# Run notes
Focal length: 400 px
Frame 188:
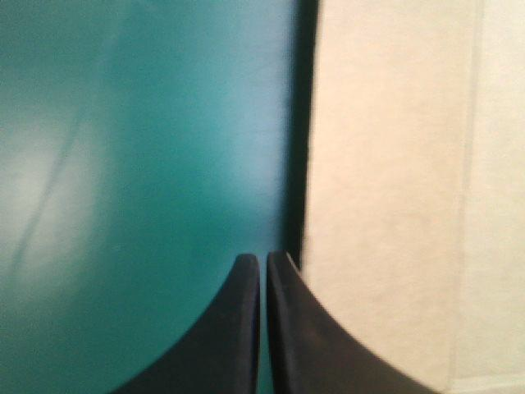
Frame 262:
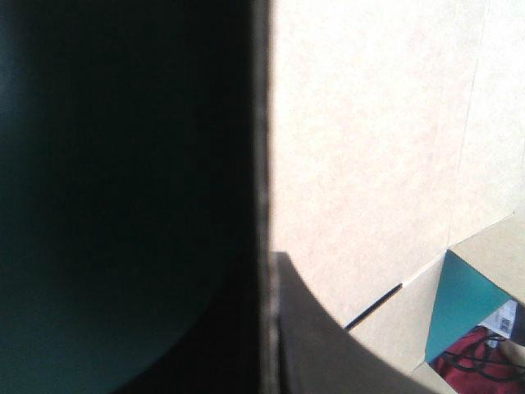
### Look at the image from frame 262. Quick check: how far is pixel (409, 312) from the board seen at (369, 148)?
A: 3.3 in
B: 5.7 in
B

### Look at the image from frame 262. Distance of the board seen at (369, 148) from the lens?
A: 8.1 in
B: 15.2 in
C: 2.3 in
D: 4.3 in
A

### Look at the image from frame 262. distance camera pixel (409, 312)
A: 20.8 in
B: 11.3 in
B

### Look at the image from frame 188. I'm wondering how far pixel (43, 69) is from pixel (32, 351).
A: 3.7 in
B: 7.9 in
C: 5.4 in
C

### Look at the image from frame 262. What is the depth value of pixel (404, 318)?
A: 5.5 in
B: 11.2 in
B

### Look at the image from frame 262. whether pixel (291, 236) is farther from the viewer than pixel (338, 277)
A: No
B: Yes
A

